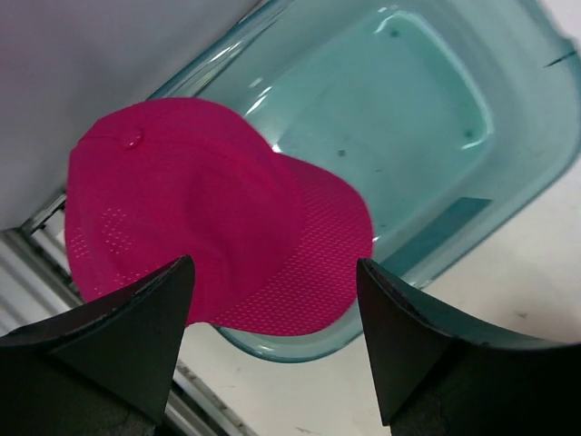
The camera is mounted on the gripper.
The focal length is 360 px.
- the perforated magenta cap left/right of gripper: left
- the glossy teal tray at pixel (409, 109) left-right relation to gripper: right
- viewer distance to the perforated magenta cap: 22.3 centimetres
- the glossy teal tray offset from the fingertips along pointing direction: 23.7 centimetres
